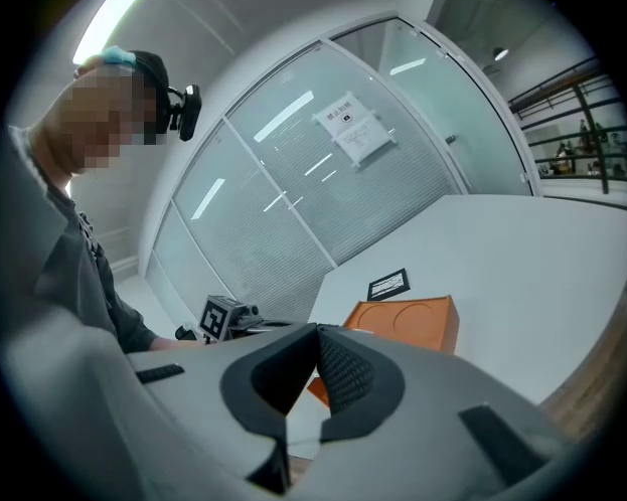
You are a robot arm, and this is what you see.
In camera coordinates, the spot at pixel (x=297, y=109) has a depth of 86.1 cm.
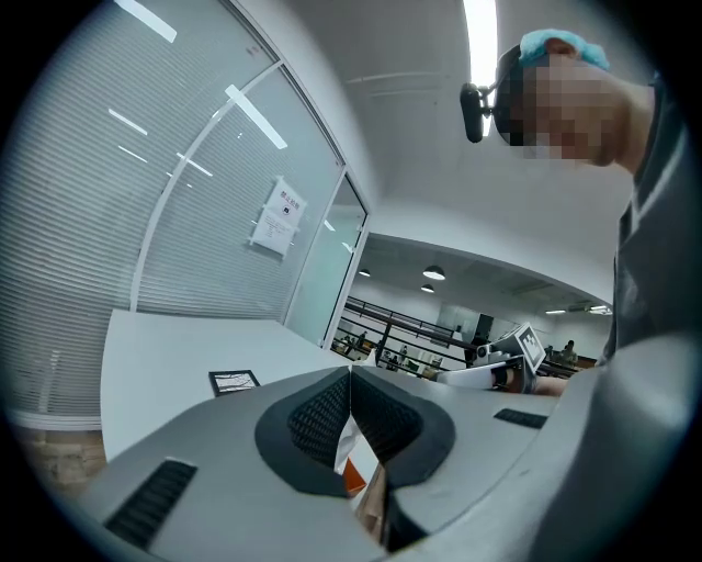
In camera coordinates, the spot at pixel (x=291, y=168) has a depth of 101.1 cm.
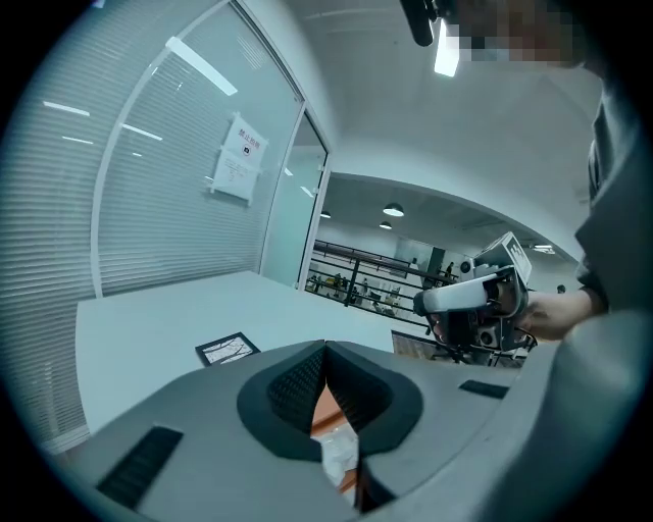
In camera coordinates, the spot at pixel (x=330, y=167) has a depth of 209.6 cm.
